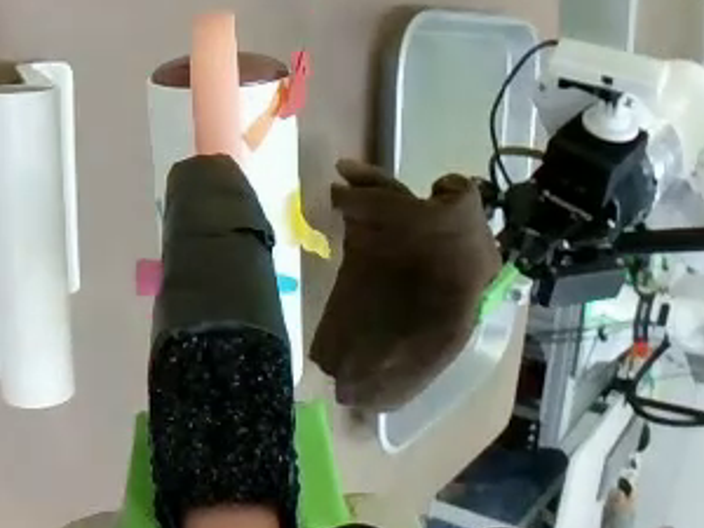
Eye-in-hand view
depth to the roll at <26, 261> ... 25.5 centimetres
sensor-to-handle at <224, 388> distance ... 10.9 centimetres
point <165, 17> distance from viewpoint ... 41.1 centimetres
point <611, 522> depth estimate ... 275.8 centimetres
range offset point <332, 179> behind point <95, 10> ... 21.4 centimetres
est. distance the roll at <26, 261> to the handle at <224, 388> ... 17.0 centimetres
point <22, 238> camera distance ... 25.3 centimetres
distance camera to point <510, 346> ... 101.4 centimetres
